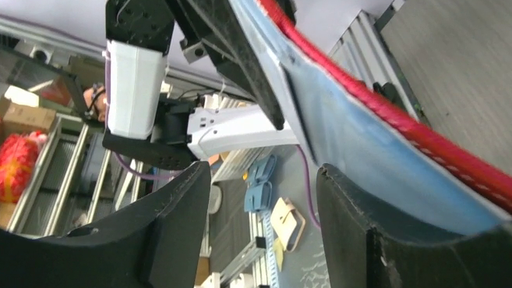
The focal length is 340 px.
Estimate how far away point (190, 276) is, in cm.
11.2
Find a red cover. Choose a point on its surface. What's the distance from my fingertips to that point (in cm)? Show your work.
Where the fingertips would meet: pixel (261, 169), depth ≈ 14.9 cm
Red cover: pixel (13, 162), depth ≈ 329.5 cm
Forward = object depth − fingertip depth = 329.5 − 14.9 = 314.6 cm
Right of the fingertips ≈ -250.9 cm
Down from the fingertips ≈ 32.2 cm
Straight-line distance = √(forward² + right² + down²) = √(314.6² + (-250.9)² + 32.2²) = 403.7 cm
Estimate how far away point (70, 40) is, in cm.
66.7
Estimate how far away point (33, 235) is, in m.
3.306
